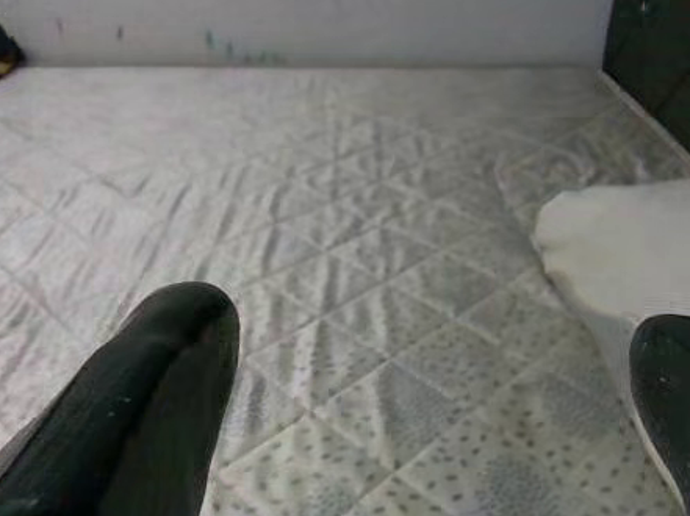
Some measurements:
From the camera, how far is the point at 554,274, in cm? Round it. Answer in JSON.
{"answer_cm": 67}
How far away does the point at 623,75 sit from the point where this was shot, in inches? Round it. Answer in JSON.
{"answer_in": 47}
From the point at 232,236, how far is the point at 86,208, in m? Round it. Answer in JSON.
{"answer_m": 0.21}
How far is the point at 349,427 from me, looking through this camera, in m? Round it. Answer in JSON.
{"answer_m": 0.54}
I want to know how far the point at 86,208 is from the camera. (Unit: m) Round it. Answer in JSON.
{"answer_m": 0.87}
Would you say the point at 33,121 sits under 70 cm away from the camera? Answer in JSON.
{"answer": false}
